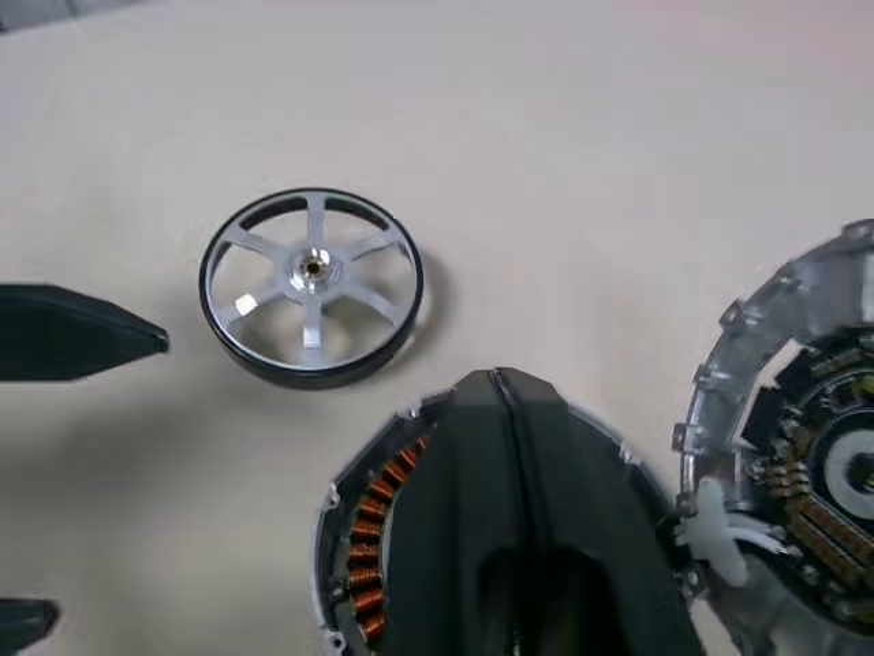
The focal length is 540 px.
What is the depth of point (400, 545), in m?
0.061
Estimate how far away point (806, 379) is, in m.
0.114
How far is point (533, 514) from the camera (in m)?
0.062
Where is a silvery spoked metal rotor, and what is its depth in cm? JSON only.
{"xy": [314, 274], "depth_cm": 19.6}
